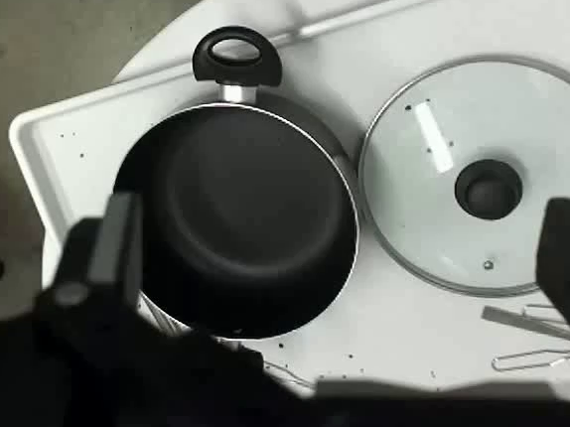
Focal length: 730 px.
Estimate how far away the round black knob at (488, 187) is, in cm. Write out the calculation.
Physical size ≈ 5.5 cm
Endpoints: (488, 159), (488, 219)
Size in the image = 219 - 159 = 60 px
Depth = focal length × physical size / size in the image = 730 × 5.5 / 60 = 66.9 cm
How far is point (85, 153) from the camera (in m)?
0.86
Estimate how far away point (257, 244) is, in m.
0.82
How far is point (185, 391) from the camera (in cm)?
8.8
